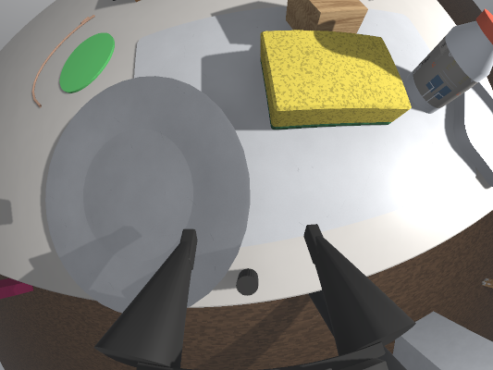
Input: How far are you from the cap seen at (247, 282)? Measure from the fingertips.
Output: 4.3 centimeters
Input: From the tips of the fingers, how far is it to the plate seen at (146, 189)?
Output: 9.5 centimeters
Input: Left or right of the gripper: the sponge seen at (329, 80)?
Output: right
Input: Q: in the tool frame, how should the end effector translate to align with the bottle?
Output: right 16.3 centimeters, then up 11.0 centimeters
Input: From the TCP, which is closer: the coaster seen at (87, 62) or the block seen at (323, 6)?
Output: the block
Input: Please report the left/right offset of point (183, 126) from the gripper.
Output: left 4.9 centimeters
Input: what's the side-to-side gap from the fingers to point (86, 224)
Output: left 14.7 centimeters
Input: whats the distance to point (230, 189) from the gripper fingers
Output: 3.7 centimeters
